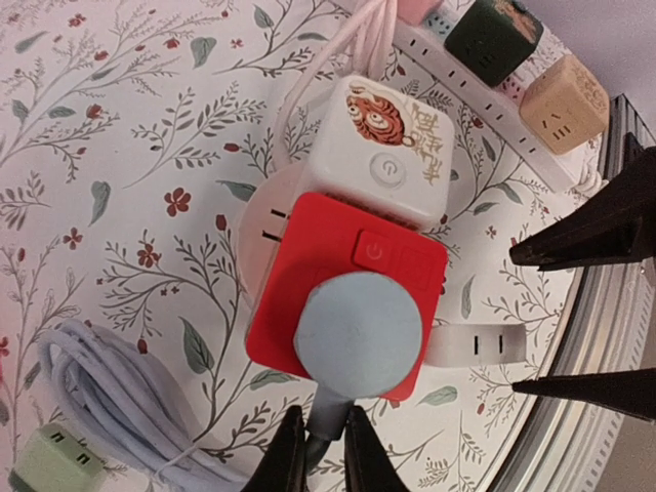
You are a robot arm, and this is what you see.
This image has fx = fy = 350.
Operator: Could you tell me how far apart the surface at [103, 333] and the surface at [395, 341] really are?
Robot: Looks like 15.8 cm.
Operator: Tell me which of the surface at [395, 341] and the surface at [103, 333] is more distant from the lens.
Robot: The surface at [103, 333] is further.
Operator: The surface at [229, 460] and the surface at [477, 469]: which of them is farther from the lens?
Robot: My answer is the surface at [477, 469].
Operator: Range to the surface at [524, 255]?
Robot: 12.9 cm.
Operator: Distance from camera to the surface at [229, 309]: does it exceed 31 cm? Yes or no?
Robot: No
